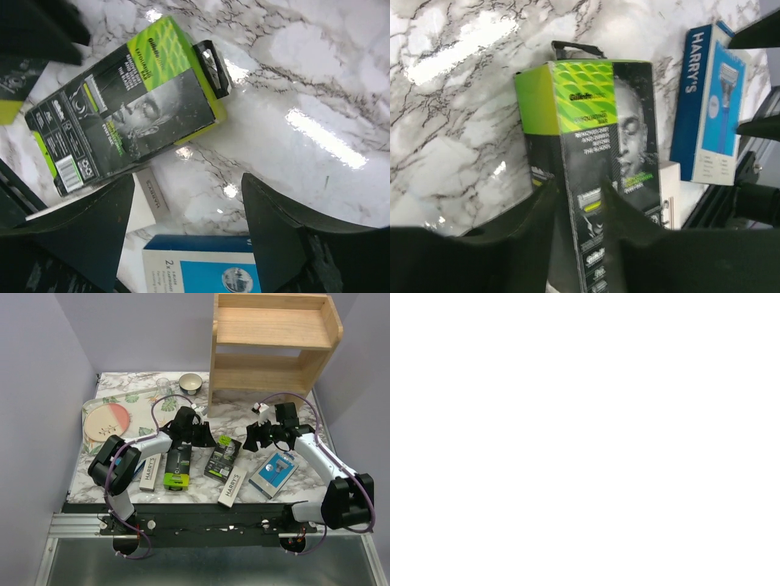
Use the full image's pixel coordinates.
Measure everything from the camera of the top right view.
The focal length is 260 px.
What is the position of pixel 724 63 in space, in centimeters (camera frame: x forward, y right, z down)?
(32.4, 17.7, -10.6)

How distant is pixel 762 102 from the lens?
51.1 centimetres

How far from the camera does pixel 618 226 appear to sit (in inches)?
3.14

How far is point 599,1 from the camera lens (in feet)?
0.78

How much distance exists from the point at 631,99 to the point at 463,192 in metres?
0.14

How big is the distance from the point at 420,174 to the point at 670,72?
0.910 ft

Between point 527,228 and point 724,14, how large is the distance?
1.450 ft

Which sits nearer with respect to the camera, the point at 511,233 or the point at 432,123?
the point at 511,233

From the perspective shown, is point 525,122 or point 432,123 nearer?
point 432,123

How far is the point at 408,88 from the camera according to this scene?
0.15 m

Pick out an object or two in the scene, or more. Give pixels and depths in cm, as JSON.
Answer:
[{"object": "black box", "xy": [597, 115], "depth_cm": 17.6}]

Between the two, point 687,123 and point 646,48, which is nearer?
point 646,48

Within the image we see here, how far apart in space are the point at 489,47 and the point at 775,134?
0.20 meters

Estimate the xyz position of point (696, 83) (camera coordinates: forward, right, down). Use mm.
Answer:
(306, 134, -75)

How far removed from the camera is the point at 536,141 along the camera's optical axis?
18.2 cm

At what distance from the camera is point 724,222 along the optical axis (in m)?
0.42

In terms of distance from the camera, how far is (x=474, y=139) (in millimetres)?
180

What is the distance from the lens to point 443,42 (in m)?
0.16
